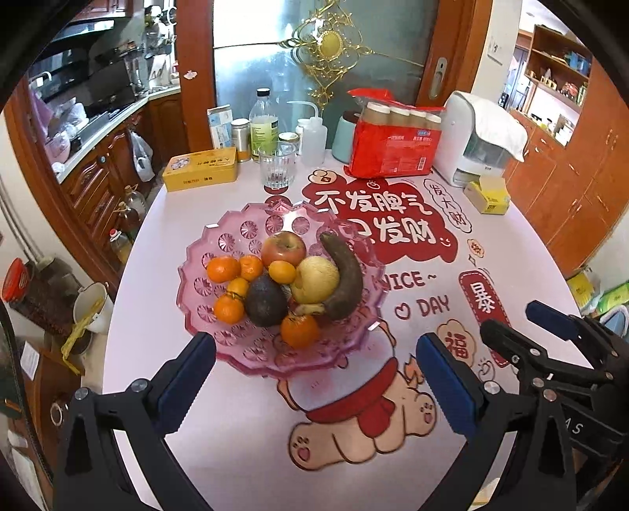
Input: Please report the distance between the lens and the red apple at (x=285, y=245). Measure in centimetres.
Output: 33.9 centimetres
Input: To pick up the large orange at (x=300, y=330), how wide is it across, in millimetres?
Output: 46 millimetres
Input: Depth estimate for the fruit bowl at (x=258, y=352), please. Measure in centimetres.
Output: 26.6 centimetres
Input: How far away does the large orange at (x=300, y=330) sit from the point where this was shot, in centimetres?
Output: 27.1 centimetres
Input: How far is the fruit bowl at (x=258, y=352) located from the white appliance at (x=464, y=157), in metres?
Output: 0.687 metres
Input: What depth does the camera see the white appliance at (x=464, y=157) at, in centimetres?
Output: 53.0 centimetres
